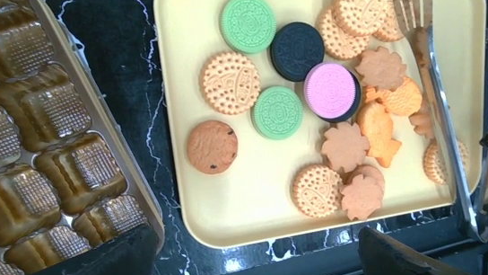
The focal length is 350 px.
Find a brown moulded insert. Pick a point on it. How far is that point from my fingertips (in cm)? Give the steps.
Where the fingertips would meet: at (258, 234), depth ~ 14.9 cm
Brown moulded insert: at (83, 170), depth ~ 21.9 cm
Forward = object depth - fingertip depth = 21.9 - 14.9 = 7.0 cm
Right of the fingertips ~ -11.1 cm
Down from the fingertips ~ -3.1 cm
Distance = sqrt(forward**2 + right**2 + down**2) = sqrt(7.0**2 + (-11.1)**2 + (-3.1)**2) = 13.5 cm
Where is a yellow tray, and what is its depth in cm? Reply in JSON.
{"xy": [242, 206], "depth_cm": 30.3}
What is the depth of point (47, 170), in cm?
21.6
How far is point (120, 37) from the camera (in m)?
0.257
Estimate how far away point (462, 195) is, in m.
0.335
